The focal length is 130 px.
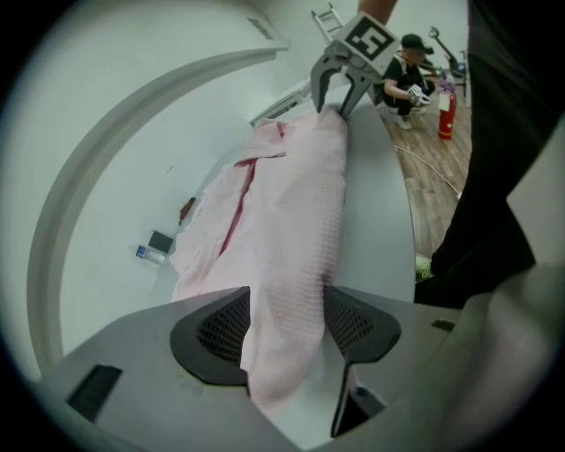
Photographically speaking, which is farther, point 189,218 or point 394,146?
point 189,218

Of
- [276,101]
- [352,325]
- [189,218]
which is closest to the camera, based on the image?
[352,325]

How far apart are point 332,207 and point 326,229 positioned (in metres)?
0.023

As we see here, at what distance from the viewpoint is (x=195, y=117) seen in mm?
715

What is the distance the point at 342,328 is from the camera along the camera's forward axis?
0.209 feet

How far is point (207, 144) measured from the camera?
2.703 feet

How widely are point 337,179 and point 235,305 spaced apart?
0.448ft

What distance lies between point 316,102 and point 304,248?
0.283 meters

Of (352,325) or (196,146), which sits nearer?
(352,325)

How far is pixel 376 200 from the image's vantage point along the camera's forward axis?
119 mm

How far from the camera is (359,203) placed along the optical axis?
0.422ft

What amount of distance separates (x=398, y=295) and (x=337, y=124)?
9.55 inches

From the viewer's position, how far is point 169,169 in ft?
2.118

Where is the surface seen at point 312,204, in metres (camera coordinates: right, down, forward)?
(0.025, -0.018, 0.118)

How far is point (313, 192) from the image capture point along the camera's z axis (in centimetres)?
12.2

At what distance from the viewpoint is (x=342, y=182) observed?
5.16 inches

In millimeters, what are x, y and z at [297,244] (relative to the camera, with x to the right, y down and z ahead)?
(10, 16, 110)
